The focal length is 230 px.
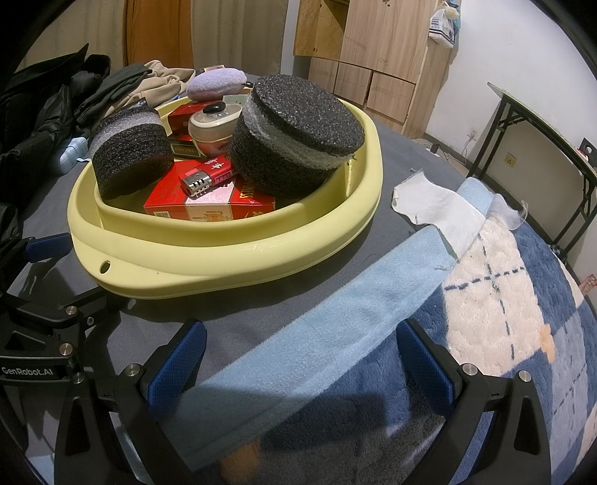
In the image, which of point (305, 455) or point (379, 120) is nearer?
point (305, 455)

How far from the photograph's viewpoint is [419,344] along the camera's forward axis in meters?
0.083

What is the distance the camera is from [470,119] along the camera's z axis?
1168mm

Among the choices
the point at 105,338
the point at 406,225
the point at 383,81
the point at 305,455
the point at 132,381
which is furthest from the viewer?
the point at 383,81

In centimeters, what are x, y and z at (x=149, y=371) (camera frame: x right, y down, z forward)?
(-5.1, 4.0, 6.2)

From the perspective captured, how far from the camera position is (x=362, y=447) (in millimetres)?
80

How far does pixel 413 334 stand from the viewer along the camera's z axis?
3.55 inches

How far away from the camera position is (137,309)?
0.390ft

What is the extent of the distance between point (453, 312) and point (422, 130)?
1.997 m

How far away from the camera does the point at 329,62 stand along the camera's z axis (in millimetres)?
1370

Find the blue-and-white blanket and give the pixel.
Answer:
[503, 317]

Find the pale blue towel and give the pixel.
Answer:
(335, 320)

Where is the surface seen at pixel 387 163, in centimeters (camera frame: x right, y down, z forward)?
(9.9, -10.0, 22.2)

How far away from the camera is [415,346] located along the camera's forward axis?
0.284 ft

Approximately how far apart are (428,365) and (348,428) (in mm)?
50

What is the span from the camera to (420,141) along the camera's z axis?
1.511m

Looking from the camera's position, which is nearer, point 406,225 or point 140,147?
point 140,147

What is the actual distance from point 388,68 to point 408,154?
1.533m

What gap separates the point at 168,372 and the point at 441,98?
212.8cm
